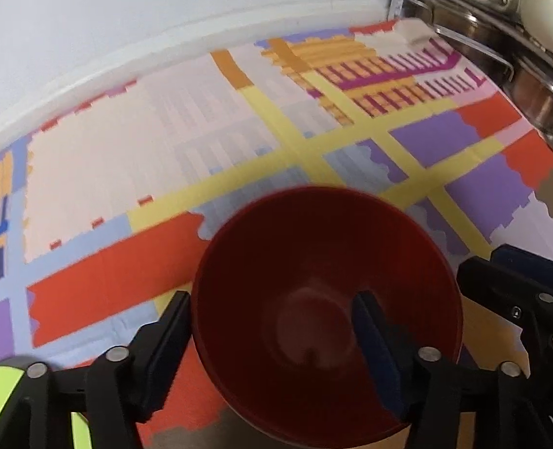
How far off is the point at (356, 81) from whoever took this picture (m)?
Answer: About 0.338 m
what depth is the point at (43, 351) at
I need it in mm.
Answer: About 166 mm
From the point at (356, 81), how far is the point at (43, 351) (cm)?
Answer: About 43.6 cm
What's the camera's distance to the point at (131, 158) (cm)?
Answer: About 26.5 cm
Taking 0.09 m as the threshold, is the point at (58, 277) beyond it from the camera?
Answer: Yes
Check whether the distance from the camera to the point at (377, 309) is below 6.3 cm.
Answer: No
